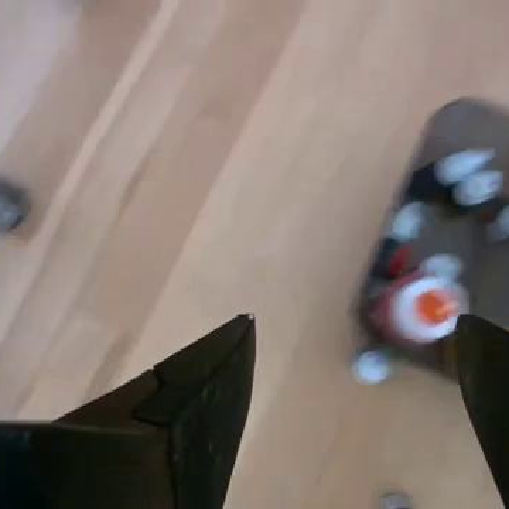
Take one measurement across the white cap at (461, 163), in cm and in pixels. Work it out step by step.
Real span ≈ 3.1 cm
Edge pixels: (437, 177), (485, 150)
Apparent span = √((485 − 437)² + (177 − 150)²) = 55 px
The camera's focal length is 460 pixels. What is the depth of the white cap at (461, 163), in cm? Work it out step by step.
Depth = focal length × real span / apparent span = 460 × 3.1 / 55 = 25.9 cm
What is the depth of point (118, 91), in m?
0.31
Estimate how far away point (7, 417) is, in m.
0.28
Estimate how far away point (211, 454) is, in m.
0.08
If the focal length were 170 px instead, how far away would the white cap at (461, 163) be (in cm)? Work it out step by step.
Depth = focal length × real span / apparent span = 170 × 3.1 / 55 = 9.6 cm
